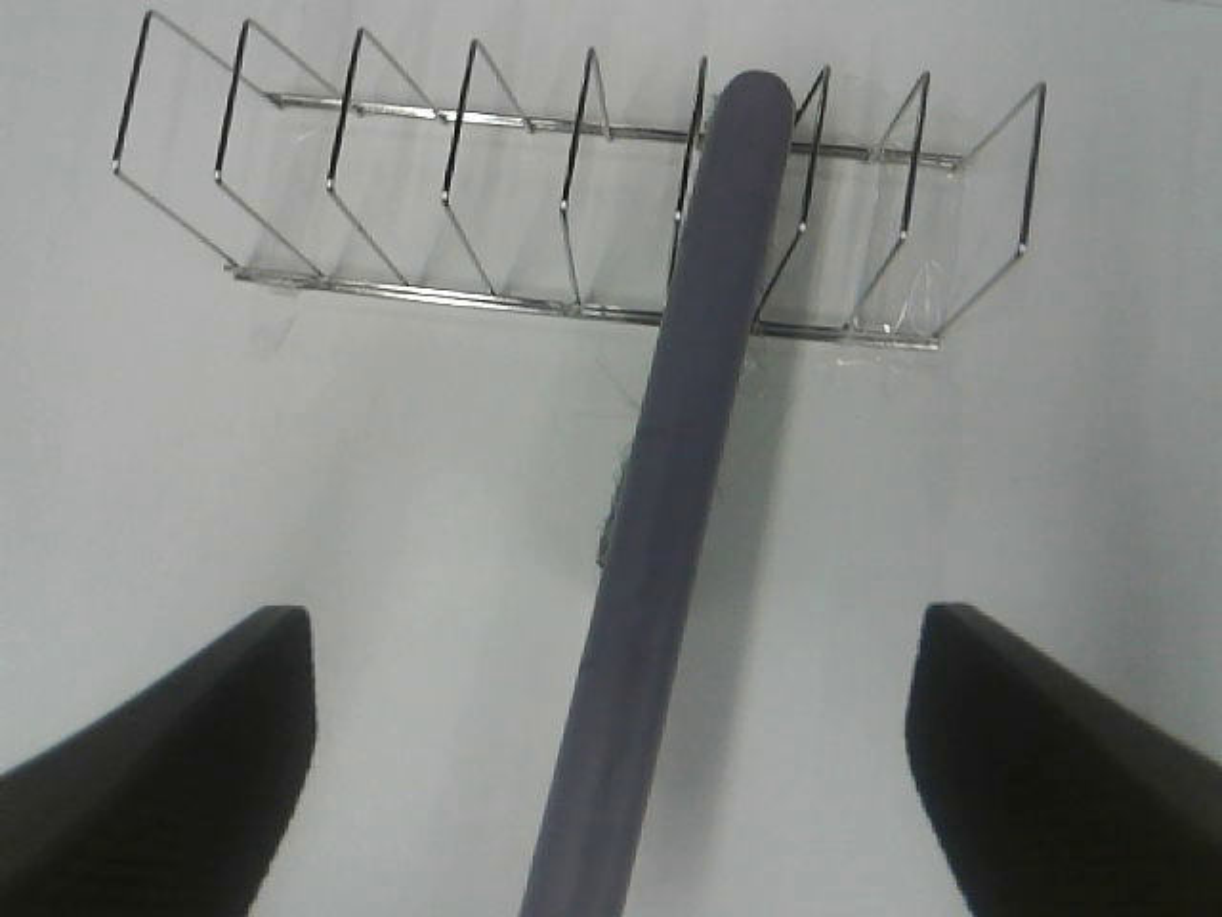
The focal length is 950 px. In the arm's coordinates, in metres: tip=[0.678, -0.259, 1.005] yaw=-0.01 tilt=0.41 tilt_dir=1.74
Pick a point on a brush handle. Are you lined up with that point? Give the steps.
Brush handle: at (676, 478)
Spot straight below the gripper: (640, 553)
Error right in the image ≈ 0.010 m
Error up in the image ≈ 0.022 m
Image right, in the arm's axes = (cos(yaw), sin(yaw)) = (cos(-0.01), sin(-0.01)) = (1.000, -0.010)
Image up, in the arm's axes = (-sin(yaw), cos(yaw)) = (0.010, 1.000)
Move = error right × image right + error up × image up = 0.010 × (1.000, -0.010) + 0.022 × (0.010, 1.000) = (0.010, 0.022) m
Goal = tip + move = (0.678, -0.259) + (0.010, 0.022) = (0.688, -0.237) m
Length of the move = √(0.010² + 0.022²) = 0.024 m
Lined up (within 0.02 m)? 0.024 ≥ 0.02, so no
